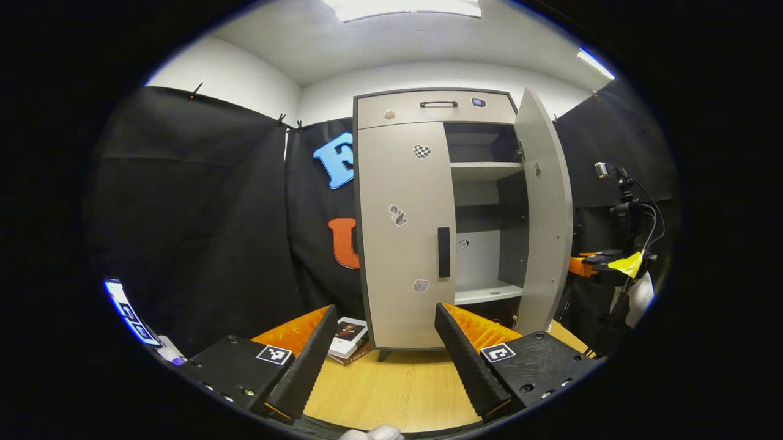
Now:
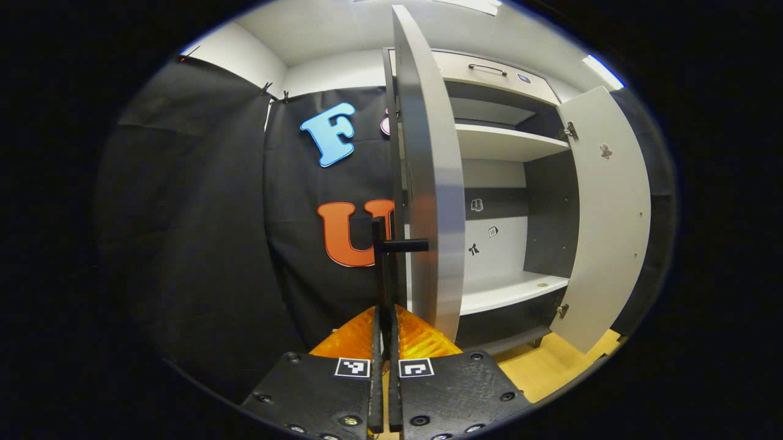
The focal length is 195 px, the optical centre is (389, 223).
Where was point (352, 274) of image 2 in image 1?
[353, 274]
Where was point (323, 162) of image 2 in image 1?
[332, 185]
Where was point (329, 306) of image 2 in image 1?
[335, 299]
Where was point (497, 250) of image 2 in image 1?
[468, 260]
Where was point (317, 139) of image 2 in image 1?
[327, 166]
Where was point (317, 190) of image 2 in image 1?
[327, 208]
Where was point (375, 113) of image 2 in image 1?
hidden
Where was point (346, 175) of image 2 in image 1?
[350, 195]
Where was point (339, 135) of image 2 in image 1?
[343, 162]
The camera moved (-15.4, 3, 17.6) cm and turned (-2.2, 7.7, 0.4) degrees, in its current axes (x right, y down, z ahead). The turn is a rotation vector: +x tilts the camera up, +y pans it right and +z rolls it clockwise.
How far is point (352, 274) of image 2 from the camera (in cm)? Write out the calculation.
In image 1: (353, 274)
Lens distortion: too large to triangulate
Estimated depth ≈ 78.7 cm
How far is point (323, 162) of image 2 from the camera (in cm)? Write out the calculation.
In image 1: (332, 185)
Lens distortion: too large to triangulate
Estimated depth ≈ 74.5 cm
